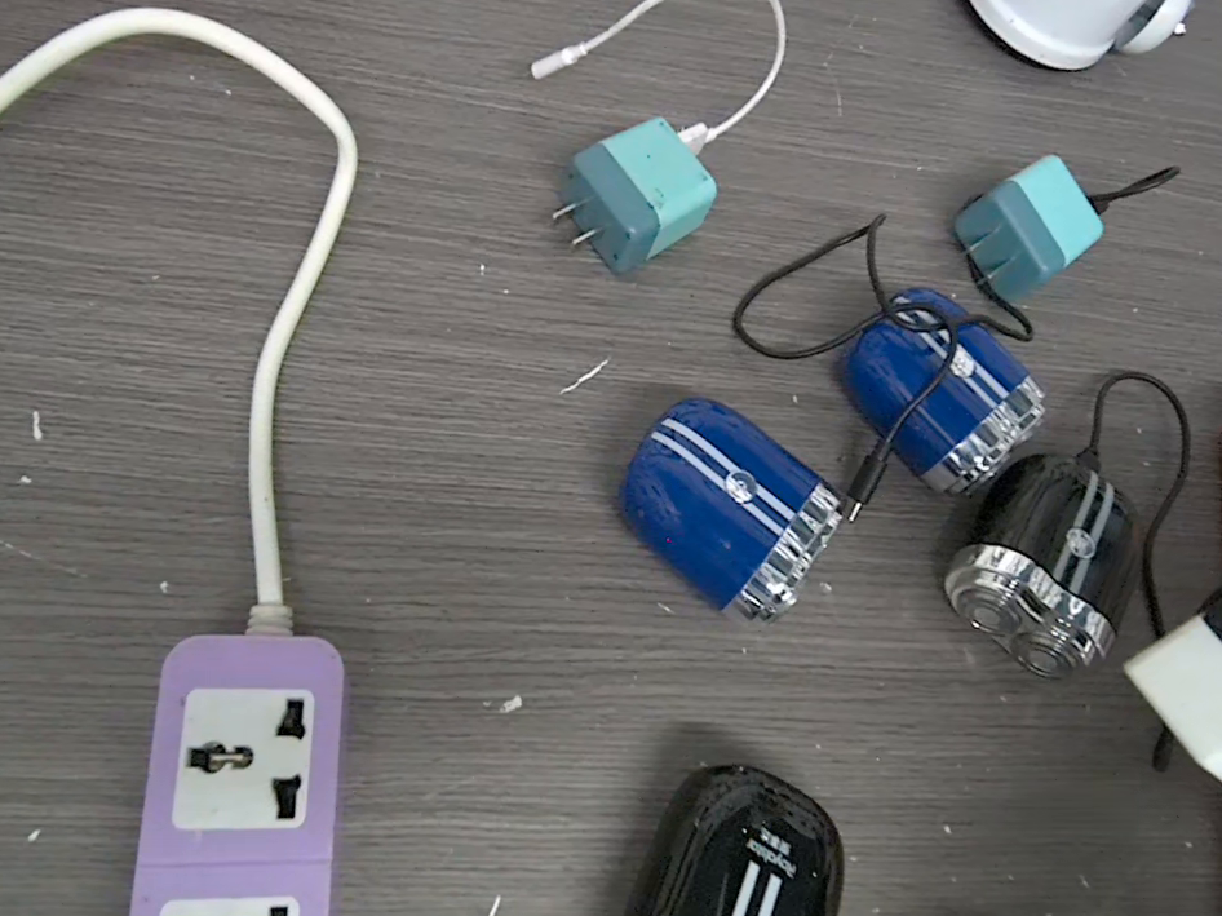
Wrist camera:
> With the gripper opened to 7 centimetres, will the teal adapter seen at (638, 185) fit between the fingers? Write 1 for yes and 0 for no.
1
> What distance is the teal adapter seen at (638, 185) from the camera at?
~32.8 centimetres
